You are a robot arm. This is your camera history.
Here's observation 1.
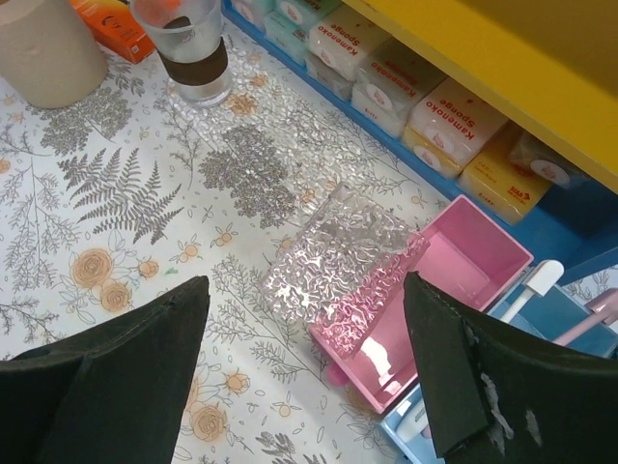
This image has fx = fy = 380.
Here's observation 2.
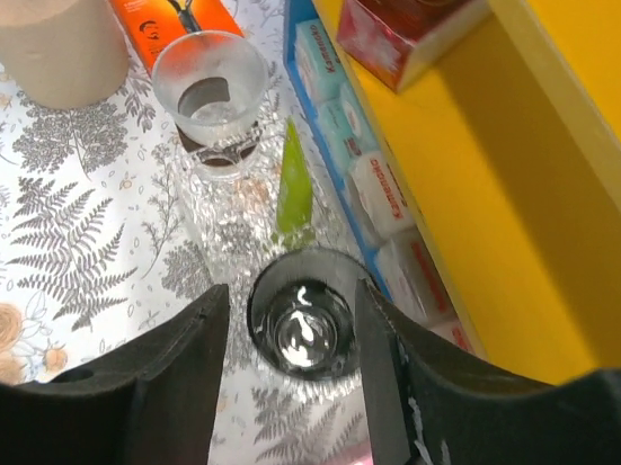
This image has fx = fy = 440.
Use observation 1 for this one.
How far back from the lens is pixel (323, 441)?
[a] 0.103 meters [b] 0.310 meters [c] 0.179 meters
b
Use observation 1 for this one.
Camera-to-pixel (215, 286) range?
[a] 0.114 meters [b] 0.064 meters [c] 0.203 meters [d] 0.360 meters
d
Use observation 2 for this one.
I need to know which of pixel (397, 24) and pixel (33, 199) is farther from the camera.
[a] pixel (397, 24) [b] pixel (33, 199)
b
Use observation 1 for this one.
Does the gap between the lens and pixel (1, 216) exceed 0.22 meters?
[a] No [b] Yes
b
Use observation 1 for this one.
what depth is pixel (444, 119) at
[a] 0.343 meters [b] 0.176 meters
a
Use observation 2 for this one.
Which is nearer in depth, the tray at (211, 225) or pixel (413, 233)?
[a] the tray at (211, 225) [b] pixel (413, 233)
b
